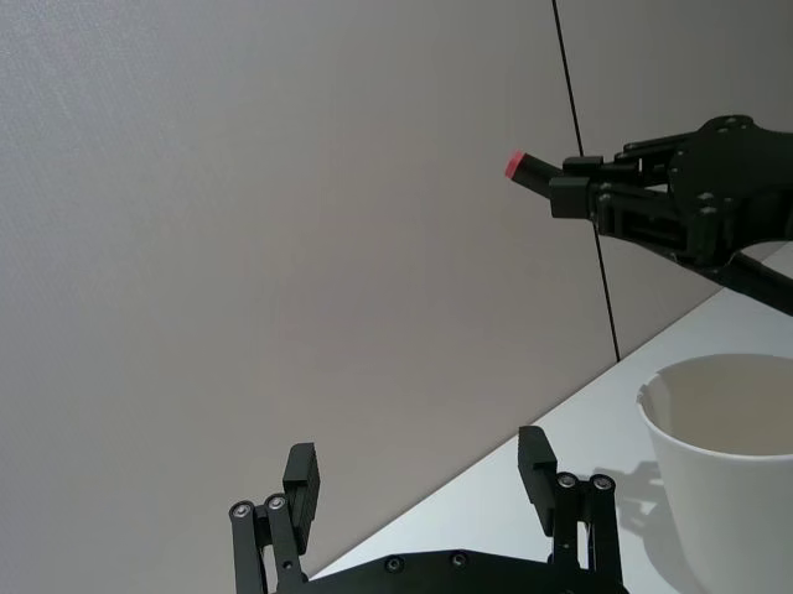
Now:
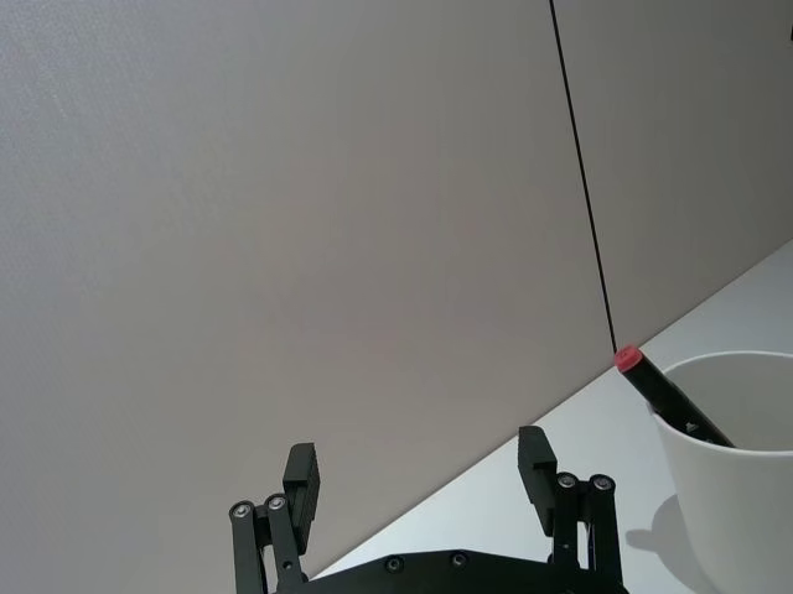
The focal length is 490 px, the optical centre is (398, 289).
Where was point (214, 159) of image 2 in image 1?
[217, 156]
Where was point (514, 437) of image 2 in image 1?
[514, 437]
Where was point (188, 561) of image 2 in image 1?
[189, 558]
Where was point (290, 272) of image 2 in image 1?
[291, 271]
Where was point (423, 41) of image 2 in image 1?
[425, 40]
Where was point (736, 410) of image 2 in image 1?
[736, 409]
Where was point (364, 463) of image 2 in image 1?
[365, 462]
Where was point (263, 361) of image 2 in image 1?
[264, 359]
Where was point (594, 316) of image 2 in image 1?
[594, 316]
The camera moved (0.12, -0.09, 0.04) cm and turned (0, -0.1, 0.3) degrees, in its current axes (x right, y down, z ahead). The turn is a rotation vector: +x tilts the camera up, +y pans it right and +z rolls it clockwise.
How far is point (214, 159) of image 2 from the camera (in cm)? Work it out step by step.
Match in image 1: (217, 156)
Lens distortion: small
Without the rotation = (217, 156) rotated by (0, 0.1, -0.3) degrees = (217, 157)
Shift in x = 217 − 214 = 3 px, too small to triangulate
Depth ≈ 29.3 cm
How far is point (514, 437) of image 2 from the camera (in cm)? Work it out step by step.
Match in image 1: (514, 437)
Lens distortion: small
Without the rotation = (514, 437) rotated by (0, 0.1, -0.3) degrees = (516, 436)
Shift in x = 516 − 514 = 2 px, too small to triangulate
Depth ≈ 44.3 cm
